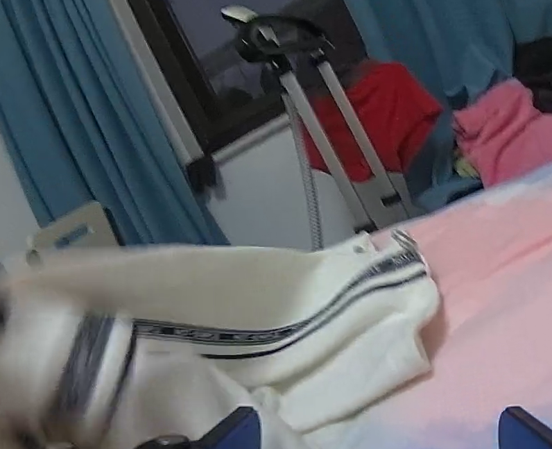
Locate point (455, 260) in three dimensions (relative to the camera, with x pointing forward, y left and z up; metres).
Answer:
(0.452, -0.163, -0.031)

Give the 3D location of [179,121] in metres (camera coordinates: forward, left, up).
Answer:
(2.015, 0.392, 0.413)

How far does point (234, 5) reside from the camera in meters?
1.880

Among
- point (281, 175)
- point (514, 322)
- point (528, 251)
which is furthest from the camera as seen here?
point (281, 175)

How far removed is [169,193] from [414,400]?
1.693m

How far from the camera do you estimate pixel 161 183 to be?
1.907m

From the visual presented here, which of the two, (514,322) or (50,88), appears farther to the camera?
(50,88)

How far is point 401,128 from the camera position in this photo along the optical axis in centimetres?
131.4

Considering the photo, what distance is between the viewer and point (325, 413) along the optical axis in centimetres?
33.1

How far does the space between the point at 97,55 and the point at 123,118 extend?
10.99 inches

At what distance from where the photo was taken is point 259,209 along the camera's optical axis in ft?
6.364

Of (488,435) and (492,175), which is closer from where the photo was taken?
(488,435)

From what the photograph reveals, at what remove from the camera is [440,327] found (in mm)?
370

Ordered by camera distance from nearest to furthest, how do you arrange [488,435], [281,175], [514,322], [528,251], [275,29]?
[488,435], [514,322], [528,251], [275,29], [281,175]

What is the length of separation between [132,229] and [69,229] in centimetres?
58.5

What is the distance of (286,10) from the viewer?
1.810m

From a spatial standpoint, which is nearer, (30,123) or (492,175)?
(492,175)

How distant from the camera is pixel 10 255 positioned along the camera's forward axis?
196.4cm

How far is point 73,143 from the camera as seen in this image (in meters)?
2.021

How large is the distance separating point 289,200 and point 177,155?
1.494ft

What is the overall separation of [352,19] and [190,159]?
82.1cm

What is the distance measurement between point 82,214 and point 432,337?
4.458 ft

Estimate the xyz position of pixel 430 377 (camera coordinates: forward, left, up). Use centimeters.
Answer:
(31.8, -10.0, -10.0)
